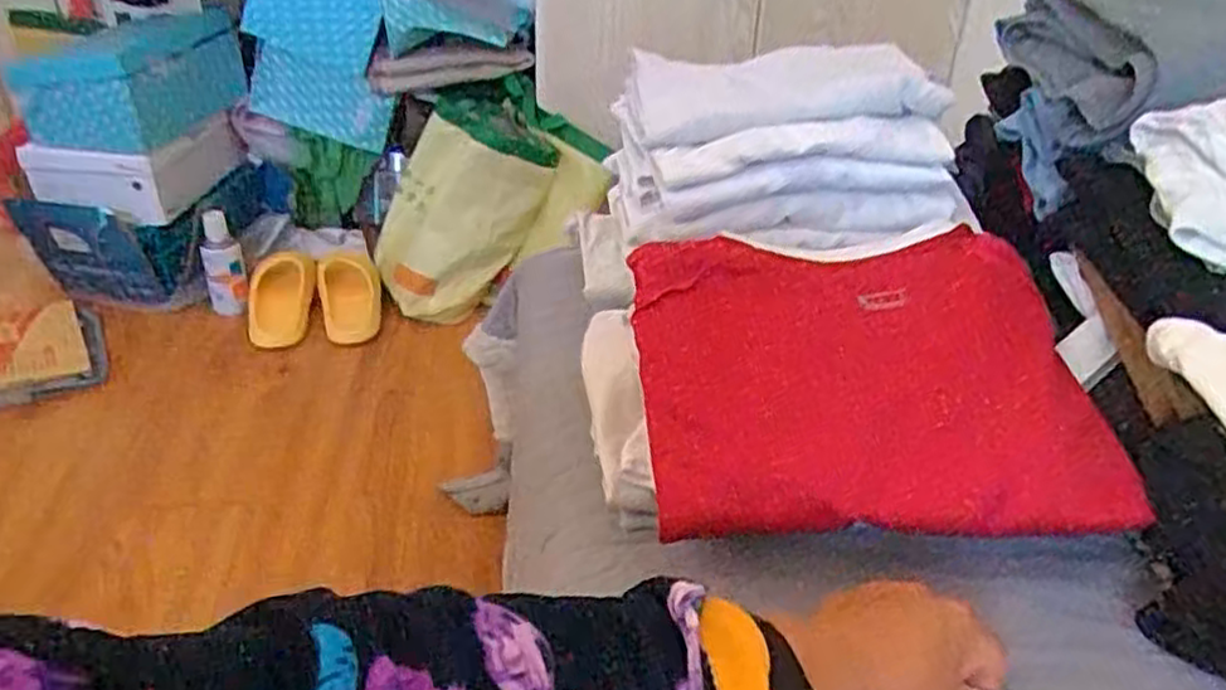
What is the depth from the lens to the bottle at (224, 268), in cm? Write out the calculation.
Opposite edges: (213, 208), (234, 316)
Actual span parallel to the image plane ≈ 18.5 cm
Span in the image = √((234 − 213)² + (316 − 208)²) = 110 px
Focal length ≈ 870 px
Distance = focal length × actual span ÷ span in the image = 870 × 18.5 ÷ 110 = 146.3 cm
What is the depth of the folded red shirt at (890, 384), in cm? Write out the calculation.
Opposite edges: (652, 478), (1127, 452)
Actual span parallel to the image plane ≈ 29.3 cm
Span in the image = √((1127 − 652)² + (478 − 452)²) = 476 px
Distance = focal length × actual span ÷ span in the image = 870 × 29.3 ÷ 476 = 53.6 cm
